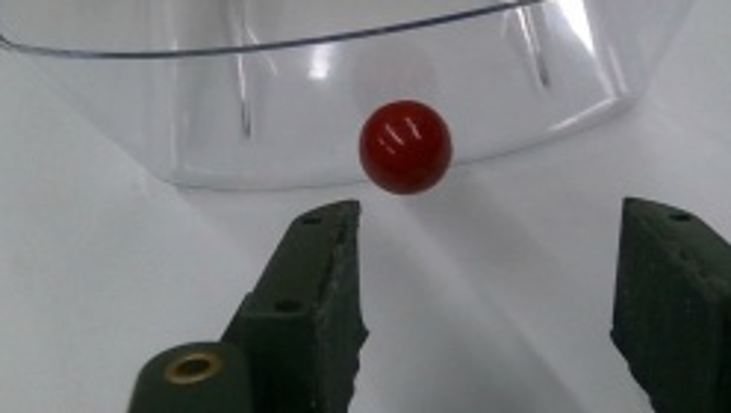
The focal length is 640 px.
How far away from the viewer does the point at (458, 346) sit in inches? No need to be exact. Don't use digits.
five inches

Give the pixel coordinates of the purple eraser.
purple eraser not visible

